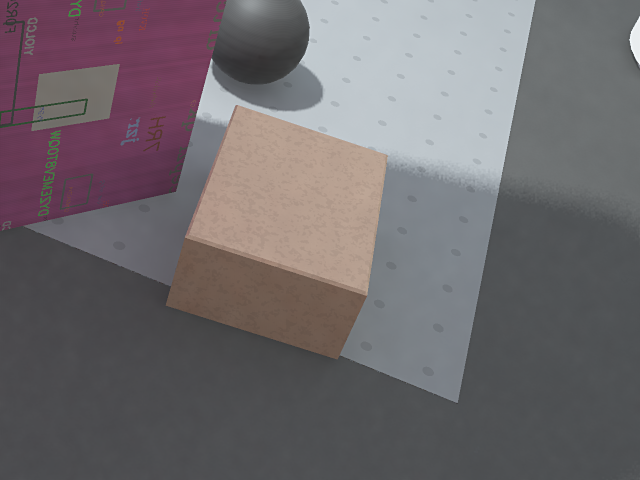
what's the gap in depth from the box at (x=283, y=234) to the point at (x=209, y=118)
1: 16.9 centimetres 2: 8.0 centimetres
2
From this vantage point, how far off is the point at (x=353, y=228)?
1: 12.8 centimetres 2: 29.6 centimetres 3: 19.4 centimetres
2
Need the farther of the point at (x=337, y=252) and the point at (x=627, y=193) from the camera.
1: the point at (x=627, y=193) 2: the point at (x=337, y=252)
1
the depth at the point at (x=102, y=132)?
1: 28.9 centimetres 2: 45.5 centimetres
1
What's the range from the camera to the point at (x=18, y=165)?
1: 61.1 centimetres 2: 5.8 centimetres 3: 12.7 centimetres 4: 27.9 centimetres
4
Estimate how far the point at (x=337, y=252) lies from the box at (x=283, y=234) in the physical scene. Report lengths in centimeters.
1.6 centimetres
i need the depth for the point at (x=444, y=110)
1: 41.7 centimetres 2: 83.3 centimetres
1
